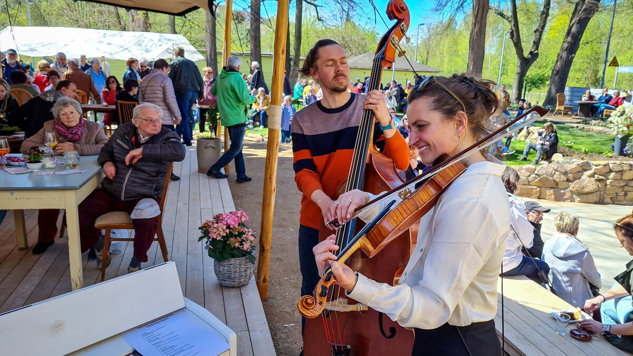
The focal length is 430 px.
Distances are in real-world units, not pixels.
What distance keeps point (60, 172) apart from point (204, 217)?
5.83ft

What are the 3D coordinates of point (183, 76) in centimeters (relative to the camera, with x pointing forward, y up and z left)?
(725, 170, 223)

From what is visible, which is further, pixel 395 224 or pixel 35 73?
pixel 35 73

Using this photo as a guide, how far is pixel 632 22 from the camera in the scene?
71.4ft

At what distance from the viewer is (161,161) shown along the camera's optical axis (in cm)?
318

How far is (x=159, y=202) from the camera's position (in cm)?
318

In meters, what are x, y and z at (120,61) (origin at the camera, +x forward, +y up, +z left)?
(25.19, 6.76, 11.42)

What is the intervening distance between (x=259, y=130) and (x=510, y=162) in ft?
22.6

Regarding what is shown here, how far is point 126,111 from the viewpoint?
255 inches

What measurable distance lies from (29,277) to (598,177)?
935 centimetres

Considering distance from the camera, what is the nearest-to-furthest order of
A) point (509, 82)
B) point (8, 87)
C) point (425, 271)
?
point (425, 271) < point (8, 87) < point (509, 82)

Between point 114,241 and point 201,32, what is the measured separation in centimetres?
2736

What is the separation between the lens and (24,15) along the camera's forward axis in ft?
79.9

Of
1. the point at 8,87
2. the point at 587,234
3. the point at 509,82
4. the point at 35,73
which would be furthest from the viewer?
the point at 509,82

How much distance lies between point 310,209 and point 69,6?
2309 centimetres

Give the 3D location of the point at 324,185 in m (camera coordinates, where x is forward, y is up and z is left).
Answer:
(2.06, -0.04, -0.04)

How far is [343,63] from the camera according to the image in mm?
2051

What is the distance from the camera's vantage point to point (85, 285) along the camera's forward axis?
2932 millimetres

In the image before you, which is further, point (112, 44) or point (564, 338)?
point (112, 44)

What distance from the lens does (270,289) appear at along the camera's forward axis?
365 centimetres

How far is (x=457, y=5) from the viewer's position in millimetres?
10539

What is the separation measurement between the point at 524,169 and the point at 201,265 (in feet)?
23.6

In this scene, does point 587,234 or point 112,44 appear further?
point 112,44
